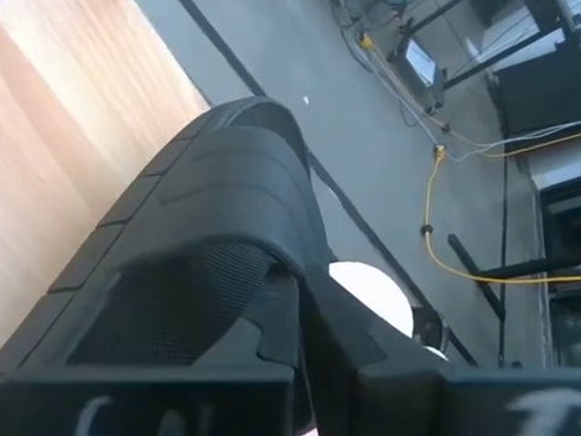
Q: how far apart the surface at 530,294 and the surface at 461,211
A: 3.6 feet
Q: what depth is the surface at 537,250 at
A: 12.6 feet
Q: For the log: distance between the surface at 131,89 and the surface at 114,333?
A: 0.5 feet
